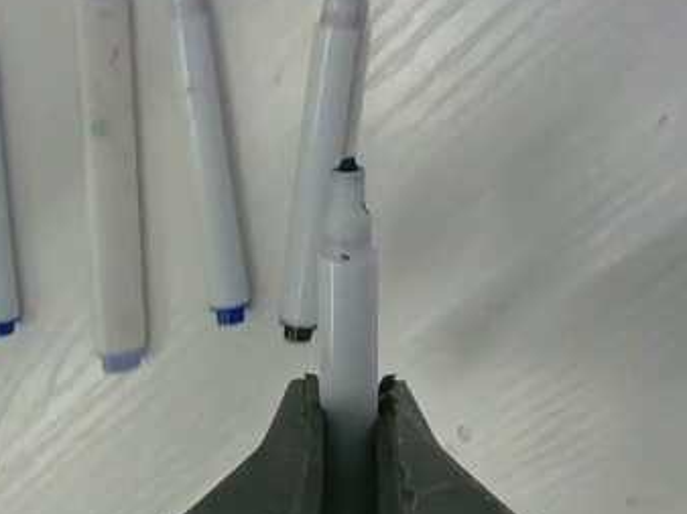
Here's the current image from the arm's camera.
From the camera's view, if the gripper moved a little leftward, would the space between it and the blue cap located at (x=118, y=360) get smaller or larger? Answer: Smaller
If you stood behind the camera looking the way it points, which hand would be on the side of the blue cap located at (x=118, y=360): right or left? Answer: Left
